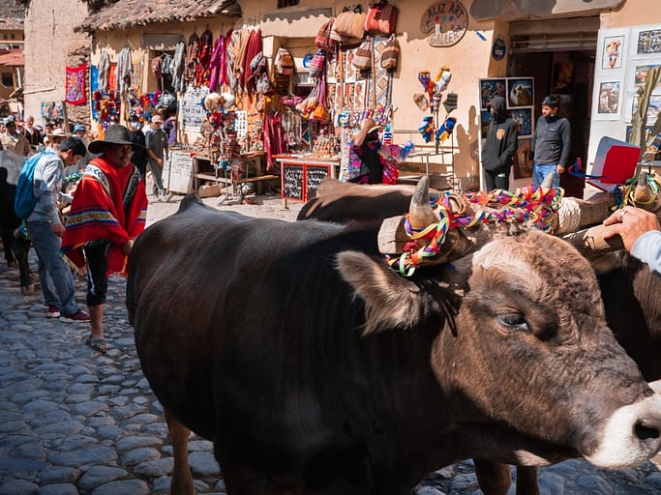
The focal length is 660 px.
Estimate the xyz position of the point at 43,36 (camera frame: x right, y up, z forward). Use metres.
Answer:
(-11.48, 8.45, 26.56)

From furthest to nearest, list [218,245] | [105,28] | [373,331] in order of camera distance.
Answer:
1. [105,28]
2. [218,245]
3. [373,331]

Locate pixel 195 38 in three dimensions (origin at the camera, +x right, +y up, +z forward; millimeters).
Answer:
(-3731, 5815, 18378)

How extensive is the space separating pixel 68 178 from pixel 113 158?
289 cm

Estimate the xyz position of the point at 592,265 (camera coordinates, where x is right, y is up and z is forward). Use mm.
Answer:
(1113, -76, 2782)

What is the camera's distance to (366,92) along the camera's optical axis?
46.0ft

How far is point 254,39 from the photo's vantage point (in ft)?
52.7

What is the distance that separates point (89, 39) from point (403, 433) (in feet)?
85.3

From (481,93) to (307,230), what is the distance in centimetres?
917

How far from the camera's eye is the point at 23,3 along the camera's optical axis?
27.3 metres

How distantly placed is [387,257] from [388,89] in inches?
466

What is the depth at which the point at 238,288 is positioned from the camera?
9.57 feet

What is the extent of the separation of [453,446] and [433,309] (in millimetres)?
567

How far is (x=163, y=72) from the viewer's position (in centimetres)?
1992

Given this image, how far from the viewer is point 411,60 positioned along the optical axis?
13053mm

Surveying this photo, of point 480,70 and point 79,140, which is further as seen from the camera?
point 480,70

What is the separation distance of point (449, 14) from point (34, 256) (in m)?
8.33

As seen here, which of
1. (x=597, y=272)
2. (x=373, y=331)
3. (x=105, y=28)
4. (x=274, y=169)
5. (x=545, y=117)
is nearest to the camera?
(x=373, y=331)

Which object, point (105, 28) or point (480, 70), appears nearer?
point (480, 70)

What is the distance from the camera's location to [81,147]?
22.4 feet

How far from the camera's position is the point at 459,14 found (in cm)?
1200

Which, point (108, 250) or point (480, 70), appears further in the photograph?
point (480, 70)

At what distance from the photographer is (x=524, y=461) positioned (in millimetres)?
2231
